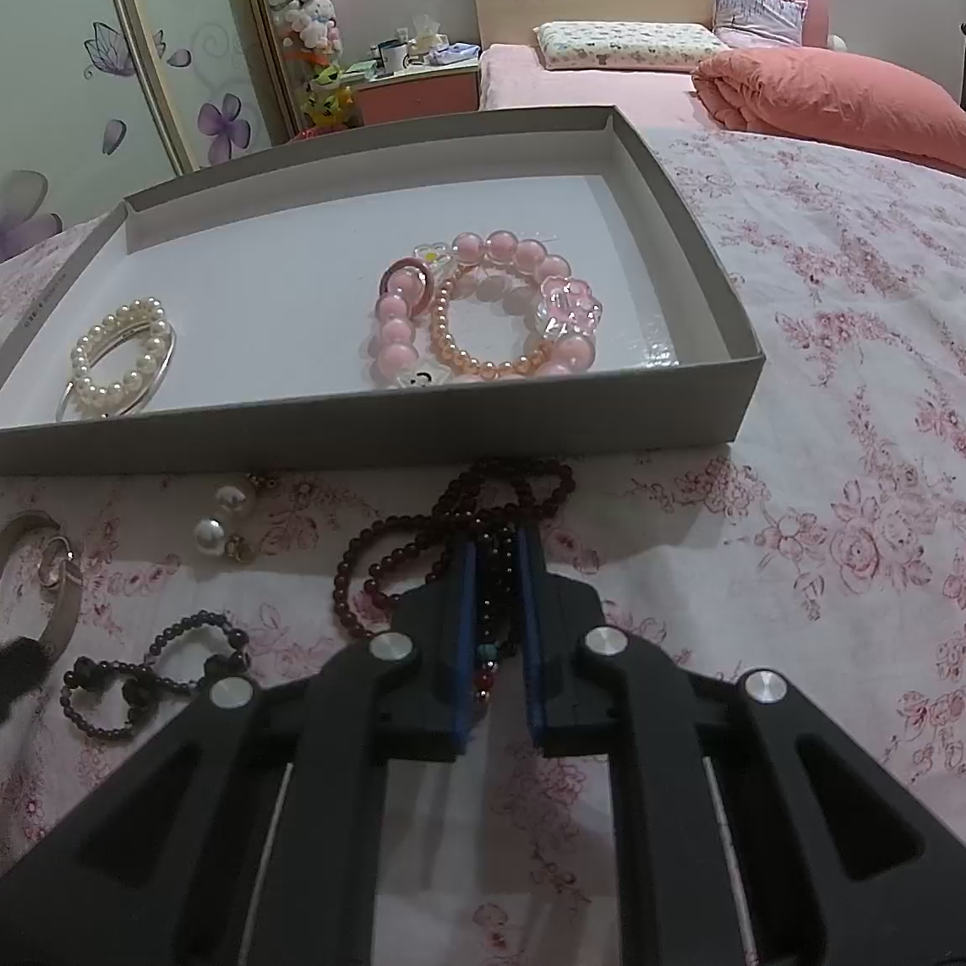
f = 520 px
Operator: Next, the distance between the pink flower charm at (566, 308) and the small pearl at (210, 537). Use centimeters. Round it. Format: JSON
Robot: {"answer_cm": 13}
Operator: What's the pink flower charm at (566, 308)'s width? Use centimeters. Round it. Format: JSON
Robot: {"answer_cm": 2}
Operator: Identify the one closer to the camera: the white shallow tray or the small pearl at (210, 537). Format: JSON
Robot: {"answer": "small pearl"}
